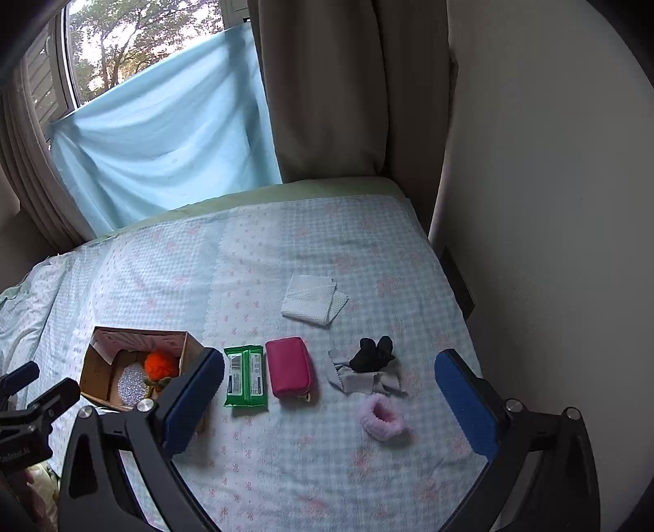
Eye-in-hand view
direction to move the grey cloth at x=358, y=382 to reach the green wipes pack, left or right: left
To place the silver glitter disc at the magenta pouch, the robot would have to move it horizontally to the right in the image.
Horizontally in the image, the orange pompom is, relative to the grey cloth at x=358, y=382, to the left.
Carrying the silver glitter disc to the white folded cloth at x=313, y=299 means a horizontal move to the right in the frame.
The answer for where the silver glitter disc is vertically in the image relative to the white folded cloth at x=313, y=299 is down.
